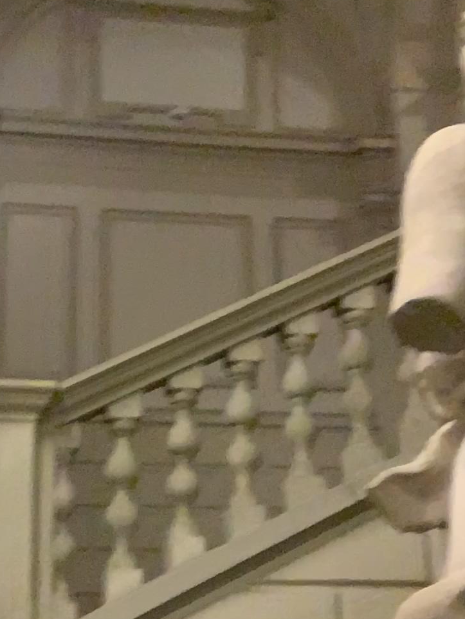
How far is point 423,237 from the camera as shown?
7.78ft

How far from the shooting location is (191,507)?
369 cm

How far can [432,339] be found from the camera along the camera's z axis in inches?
91.2

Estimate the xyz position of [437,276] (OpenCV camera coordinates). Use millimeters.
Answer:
(437, -69, 2261)

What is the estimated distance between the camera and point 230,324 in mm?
3872

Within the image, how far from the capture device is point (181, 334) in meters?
3.84

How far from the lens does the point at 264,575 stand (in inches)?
141

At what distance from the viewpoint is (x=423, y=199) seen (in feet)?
8.00

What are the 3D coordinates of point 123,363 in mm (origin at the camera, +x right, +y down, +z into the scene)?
(-399, 198, 3778)

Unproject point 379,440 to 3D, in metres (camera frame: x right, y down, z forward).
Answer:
(0.55, 0.49, 3.87)

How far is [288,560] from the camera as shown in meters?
3.62

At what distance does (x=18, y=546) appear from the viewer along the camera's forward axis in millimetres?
3481
